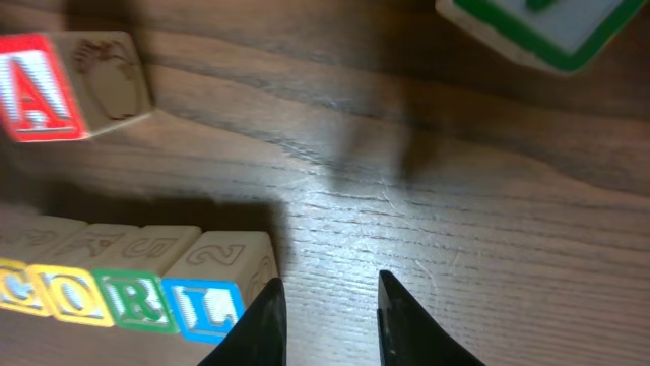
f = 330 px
[request] If the gripper is at the image centre, which way, right or left, must it move in the image to reach the block at <73, 86>?
[reply] left
[request] Could the gripper sweep through the whole right half of the photo and hit the cube at <138, 258>?
[reply] no
[request] Suppose the wrist-camera picture is spun 180 degrees. Of the cube at <138, 258> or the block at <73, 86>, which ends up closer to the image's bottom?
[reply] the block
